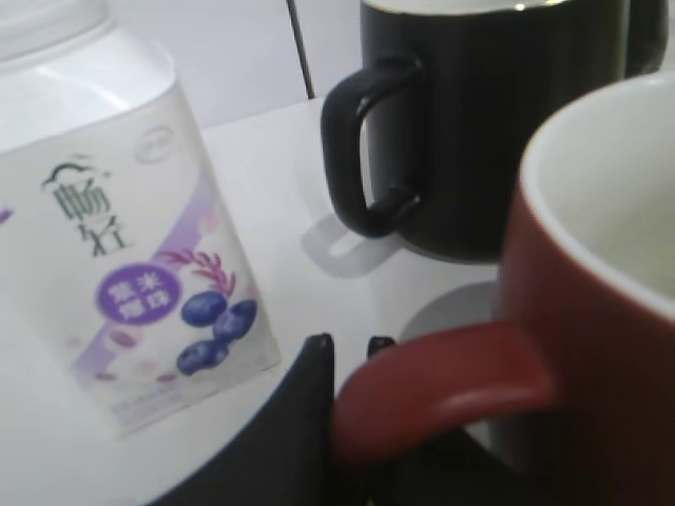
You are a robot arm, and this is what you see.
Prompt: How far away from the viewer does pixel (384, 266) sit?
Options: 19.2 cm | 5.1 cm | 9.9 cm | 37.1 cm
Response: 19.2 cm

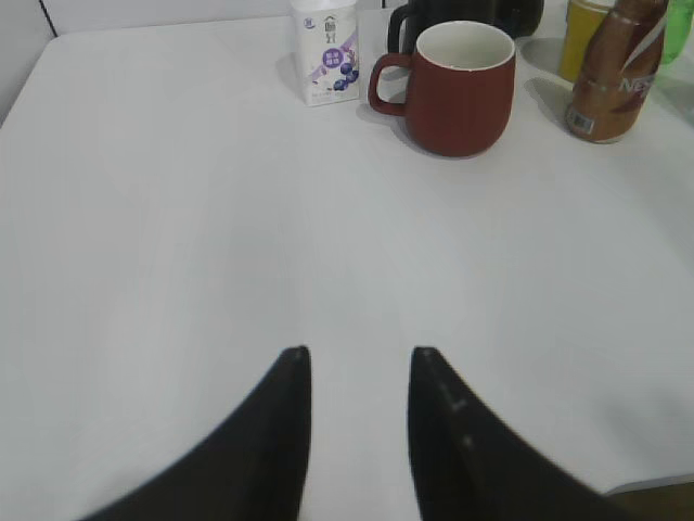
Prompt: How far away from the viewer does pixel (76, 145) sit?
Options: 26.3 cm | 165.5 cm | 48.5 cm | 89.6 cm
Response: 48.5 cm

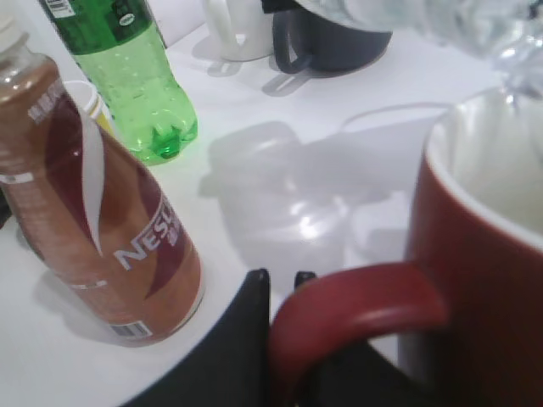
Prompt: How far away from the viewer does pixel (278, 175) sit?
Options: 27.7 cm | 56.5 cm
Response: 27.7 cm

